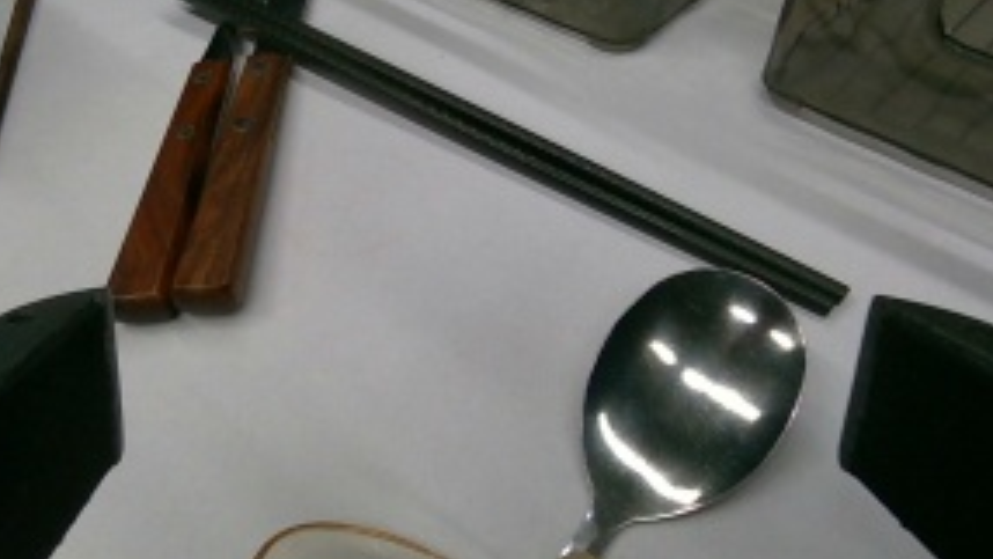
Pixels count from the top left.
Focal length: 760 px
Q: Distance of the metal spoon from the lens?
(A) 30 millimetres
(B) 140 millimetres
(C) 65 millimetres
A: B
